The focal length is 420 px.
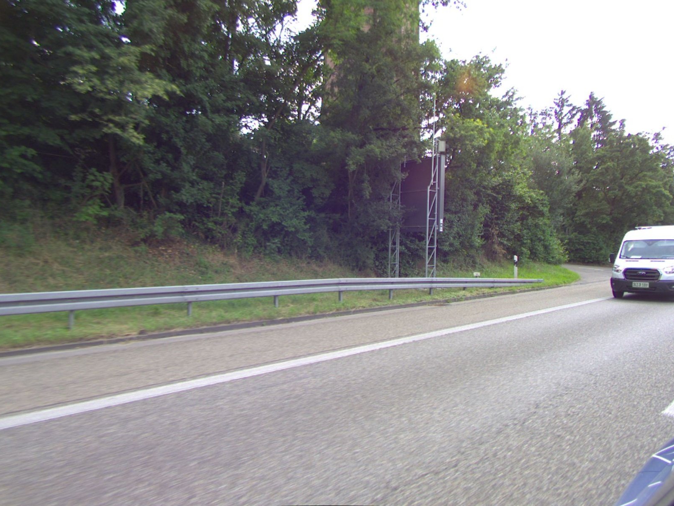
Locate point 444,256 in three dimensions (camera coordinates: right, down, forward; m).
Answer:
(4.99, 0.16, 19.61)

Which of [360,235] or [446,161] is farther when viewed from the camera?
[446,161]

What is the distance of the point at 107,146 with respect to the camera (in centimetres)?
1472

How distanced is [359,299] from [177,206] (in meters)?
8.07

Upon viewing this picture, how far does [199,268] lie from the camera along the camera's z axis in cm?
1177

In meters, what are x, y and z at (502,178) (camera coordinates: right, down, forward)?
(9.45, -4.10, 24.08)

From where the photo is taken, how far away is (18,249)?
31.3 feet

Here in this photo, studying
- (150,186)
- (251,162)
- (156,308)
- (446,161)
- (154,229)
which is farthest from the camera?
(446,161)

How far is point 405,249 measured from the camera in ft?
57.6

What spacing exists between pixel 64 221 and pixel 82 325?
17.9 feet

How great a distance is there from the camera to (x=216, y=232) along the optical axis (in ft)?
43.7

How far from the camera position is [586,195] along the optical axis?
4119 centimetres

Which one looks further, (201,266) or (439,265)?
(439,265)

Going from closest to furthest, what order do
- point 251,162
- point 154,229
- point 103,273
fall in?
point 103,273, point 154,229, point 251,162

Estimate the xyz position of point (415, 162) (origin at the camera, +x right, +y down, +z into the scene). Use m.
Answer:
(3.08, -3.41, 16.47)

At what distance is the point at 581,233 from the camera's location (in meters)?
36.8

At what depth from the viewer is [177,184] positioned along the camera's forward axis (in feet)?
41.2

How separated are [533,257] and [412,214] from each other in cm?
1295

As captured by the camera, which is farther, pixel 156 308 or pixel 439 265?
pixel 439 265

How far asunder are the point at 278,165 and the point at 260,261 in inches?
138

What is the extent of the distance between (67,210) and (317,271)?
759 cm

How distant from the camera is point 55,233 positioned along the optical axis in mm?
10682

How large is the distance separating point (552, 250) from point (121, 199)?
2413 centimetres
